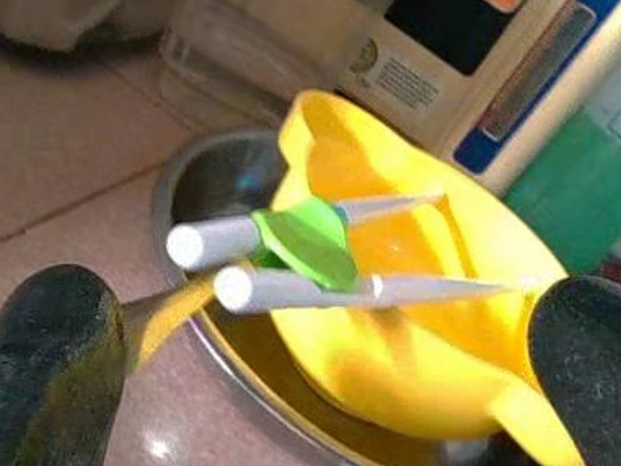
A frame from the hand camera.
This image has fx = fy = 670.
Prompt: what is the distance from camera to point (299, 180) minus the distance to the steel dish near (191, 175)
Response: Estimated -1.4 in.

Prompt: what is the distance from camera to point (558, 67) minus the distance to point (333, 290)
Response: Estimated 7.2 in.

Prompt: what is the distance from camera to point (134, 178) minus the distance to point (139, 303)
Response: Estimated 5.6 in.

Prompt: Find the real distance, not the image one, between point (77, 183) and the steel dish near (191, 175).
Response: approx 1.6 in

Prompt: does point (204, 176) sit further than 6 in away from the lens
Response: yes

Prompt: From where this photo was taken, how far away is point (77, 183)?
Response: About 9.1 in.

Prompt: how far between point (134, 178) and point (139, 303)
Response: About 5.9 in apart.

